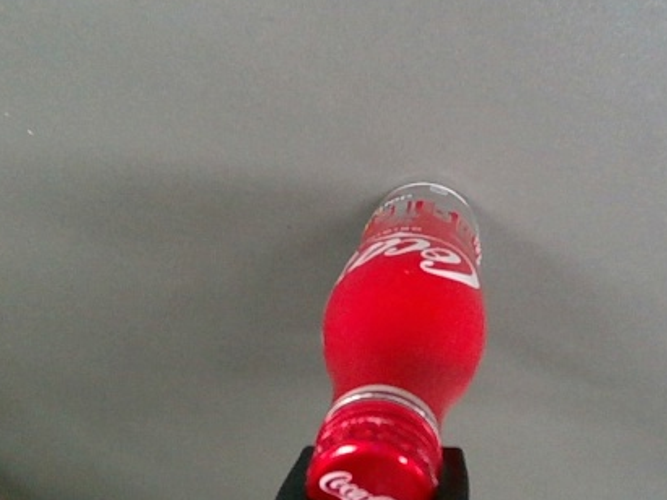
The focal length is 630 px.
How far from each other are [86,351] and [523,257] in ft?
0.782

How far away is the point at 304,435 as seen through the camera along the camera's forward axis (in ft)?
1.134

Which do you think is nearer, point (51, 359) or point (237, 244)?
point (237, 244)

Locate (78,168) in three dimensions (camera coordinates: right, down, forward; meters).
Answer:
(-0.123, -0.040, 0.321)

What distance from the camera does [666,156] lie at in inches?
10.34

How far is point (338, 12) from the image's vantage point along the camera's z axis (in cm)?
27.4

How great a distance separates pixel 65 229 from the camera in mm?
334

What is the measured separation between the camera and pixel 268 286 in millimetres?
321

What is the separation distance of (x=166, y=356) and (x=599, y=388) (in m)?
0.228

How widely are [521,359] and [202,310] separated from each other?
0.166m

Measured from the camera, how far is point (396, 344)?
15.0 centimetres

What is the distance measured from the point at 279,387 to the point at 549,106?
0.647ft

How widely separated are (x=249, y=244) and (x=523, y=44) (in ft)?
0.520

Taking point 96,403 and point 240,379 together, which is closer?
point 240,379

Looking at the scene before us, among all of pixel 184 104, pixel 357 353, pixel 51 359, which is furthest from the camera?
pixel 51 359

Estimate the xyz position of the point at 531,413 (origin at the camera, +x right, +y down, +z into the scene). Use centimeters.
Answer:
(10.3, 8.5, 31.4)

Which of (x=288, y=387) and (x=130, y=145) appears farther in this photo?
(x=288, y=387)

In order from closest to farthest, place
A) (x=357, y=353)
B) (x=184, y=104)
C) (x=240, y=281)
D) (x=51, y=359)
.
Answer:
(x=357, y=353) < (x=184, y=104) < (x=240, y=281) < (x=51, y=359)

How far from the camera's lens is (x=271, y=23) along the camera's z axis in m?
0.281

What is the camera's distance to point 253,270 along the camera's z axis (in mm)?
320

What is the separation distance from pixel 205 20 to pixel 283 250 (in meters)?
0.110

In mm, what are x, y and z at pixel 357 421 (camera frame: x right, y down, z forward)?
(5, 34, 123)

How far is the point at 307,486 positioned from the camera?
128 millimetres
